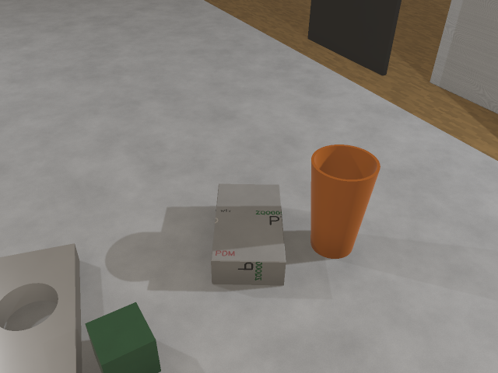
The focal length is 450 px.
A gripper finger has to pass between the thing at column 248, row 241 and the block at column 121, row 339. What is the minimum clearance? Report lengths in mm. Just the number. 86
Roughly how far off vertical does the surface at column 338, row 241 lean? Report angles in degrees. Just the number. 5
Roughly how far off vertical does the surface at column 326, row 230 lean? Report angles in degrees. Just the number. 5
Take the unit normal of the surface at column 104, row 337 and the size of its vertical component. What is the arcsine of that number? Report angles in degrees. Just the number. 90
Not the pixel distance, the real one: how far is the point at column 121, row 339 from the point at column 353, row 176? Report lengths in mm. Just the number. 284
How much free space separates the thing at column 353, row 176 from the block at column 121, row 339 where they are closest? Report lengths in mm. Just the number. 201
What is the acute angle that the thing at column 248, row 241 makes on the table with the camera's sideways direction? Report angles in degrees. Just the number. 90
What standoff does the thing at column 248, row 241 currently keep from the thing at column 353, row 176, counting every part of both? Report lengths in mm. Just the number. 31
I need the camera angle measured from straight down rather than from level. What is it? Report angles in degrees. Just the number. 54
